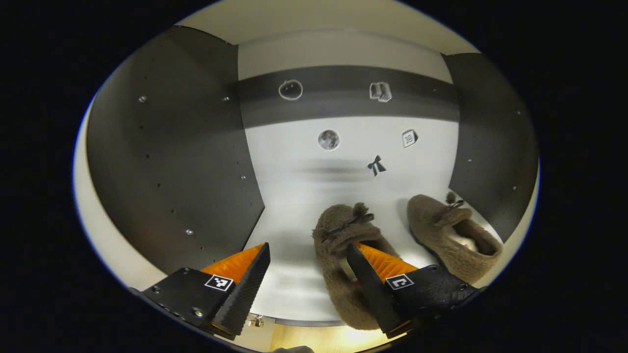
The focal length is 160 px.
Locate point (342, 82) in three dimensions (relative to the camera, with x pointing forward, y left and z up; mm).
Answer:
(227, -54, 199)

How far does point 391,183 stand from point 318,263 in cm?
24.5

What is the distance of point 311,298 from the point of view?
15.2 centimetres

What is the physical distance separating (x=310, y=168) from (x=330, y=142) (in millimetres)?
70

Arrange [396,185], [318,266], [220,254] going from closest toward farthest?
[220,254] → [318,266] → [396,185]

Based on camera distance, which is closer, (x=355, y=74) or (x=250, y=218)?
(x=355, y=74)

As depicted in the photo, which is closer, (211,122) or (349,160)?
(211,122)

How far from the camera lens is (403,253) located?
0.200m

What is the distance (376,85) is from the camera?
0.739 feet

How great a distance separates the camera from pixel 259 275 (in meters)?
0.103

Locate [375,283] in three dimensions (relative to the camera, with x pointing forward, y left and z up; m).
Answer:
(0.073, -0.040, -0.074)

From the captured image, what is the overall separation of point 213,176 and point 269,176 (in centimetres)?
14.1

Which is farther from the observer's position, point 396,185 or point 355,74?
point 396,185

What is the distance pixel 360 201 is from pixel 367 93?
26.2cm

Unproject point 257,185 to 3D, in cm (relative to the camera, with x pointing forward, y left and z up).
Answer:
(32.8, 12.0, -1.3)

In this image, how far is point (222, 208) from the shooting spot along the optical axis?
0.646ft

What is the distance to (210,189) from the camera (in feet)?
0.581

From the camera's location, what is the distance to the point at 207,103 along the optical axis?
15.6cm

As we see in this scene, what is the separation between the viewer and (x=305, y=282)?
0.181 m

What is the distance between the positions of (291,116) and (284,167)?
0.115 m

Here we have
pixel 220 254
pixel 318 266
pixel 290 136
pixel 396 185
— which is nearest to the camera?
pixel 220 254

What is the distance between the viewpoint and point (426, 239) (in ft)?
0.554

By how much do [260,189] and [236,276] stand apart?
26.9 cm
